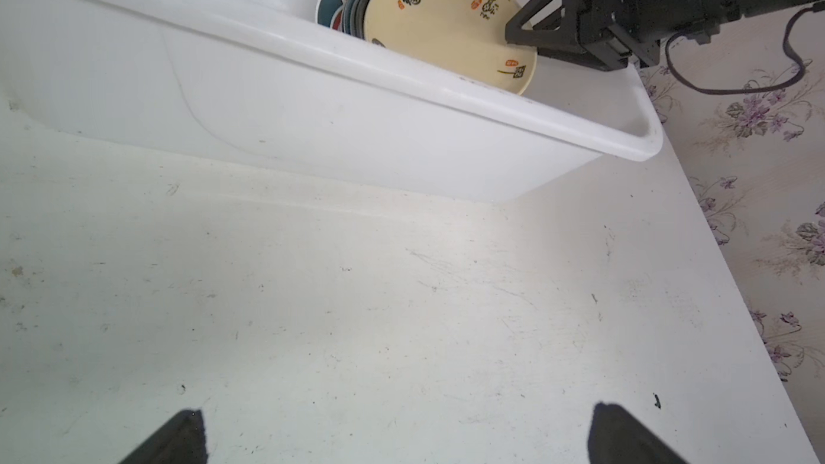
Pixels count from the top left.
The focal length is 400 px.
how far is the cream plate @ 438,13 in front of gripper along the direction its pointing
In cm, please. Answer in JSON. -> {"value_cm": 32.8}
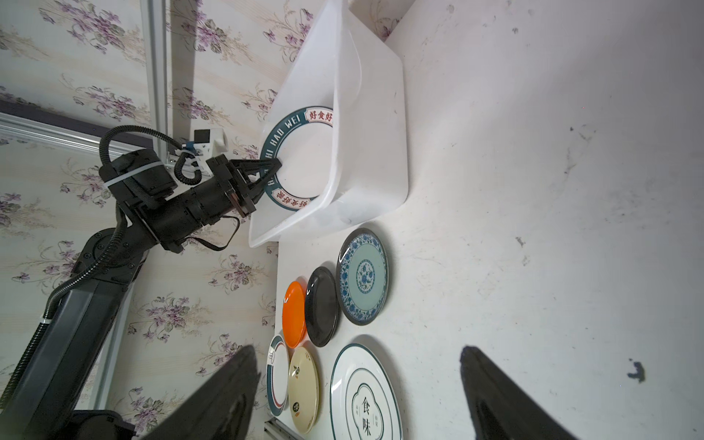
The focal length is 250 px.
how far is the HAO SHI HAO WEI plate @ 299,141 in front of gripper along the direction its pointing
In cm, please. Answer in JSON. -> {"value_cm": 40.9}
